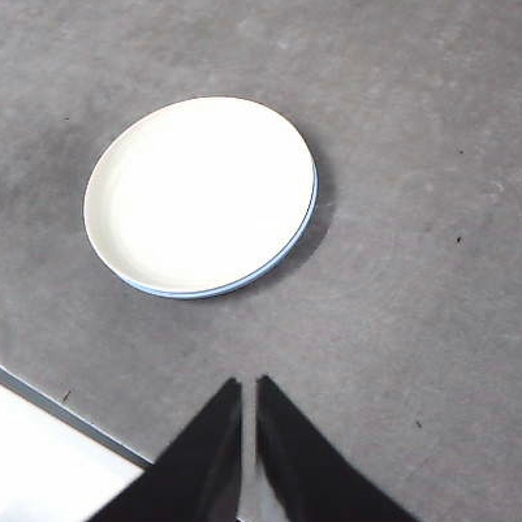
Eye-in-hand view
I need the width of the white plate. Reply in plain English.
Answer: For the white plate, the width is 7.8 inches.
